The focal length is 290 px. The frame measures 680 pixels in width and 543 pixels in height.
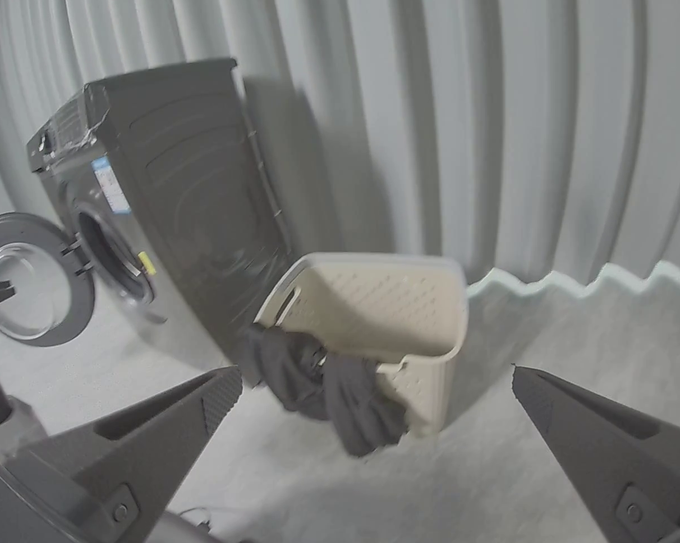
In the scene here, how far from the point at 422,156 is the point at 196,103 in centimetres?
60.4

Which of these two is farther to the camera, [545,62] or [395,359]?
[395,359]

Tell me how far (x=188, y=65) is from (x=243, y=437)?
92.7 cm

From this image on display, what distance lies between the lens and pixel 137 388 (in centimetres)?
92.6

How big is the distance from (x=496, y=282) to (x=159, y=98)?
3.659 feet

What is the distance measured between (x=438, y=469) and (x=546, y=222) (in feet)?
2.38

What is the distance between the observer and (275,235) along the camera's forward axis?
2.903 feet

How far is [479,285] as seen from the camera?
0.96 m

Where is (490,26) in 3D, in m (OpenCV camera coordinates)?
(0.354, -0.580, 0.484)

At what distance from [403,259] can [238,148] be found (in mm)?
508

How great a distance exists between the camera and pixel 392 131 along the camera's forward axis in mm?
748

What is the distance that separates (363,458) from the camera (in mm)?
639

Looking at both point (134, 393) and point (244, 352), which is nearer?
point (244, 352)

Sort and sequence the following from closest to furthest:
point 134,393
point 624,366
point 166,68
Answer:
1. point 166,68
2. point 624,366
3. point 134,393

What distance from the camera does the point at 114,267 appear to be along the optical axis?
813 millimetres

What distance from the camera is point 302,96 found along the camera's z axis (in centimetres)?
78.9

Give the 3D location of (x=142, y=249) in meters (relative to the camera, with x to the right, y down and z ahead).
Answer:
(-0.411, -0.034, 0.547)

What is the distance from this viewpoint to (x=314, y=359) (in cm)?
50.6

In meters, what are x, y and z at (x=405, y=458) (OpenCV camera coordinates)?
(0.139, 0.438, 0.614)

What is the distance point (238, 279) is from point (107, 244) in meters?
0.49

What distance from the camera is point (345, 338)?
87.0cm

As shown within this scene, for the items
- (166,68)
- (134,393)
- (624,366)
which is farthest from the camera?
(134,393)
